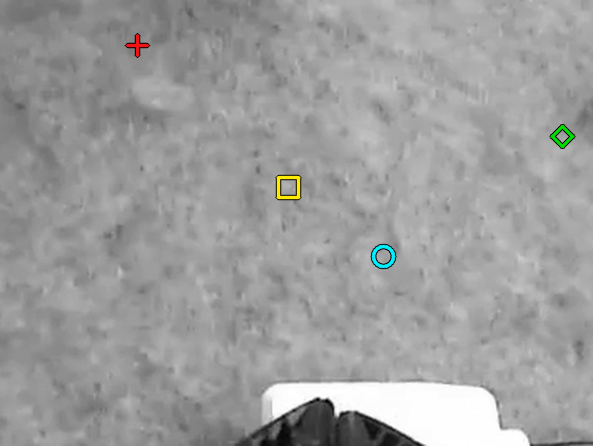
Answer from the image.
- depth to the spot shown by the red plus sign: 8 inches
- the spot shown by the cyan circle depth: 7 inches
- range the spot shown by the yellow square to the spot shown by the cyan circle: 1 inch
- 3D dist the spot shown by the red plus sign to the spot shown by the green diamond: 4 inches
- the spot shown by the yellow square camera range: 7 inches
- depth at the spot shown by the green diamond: 8 inches
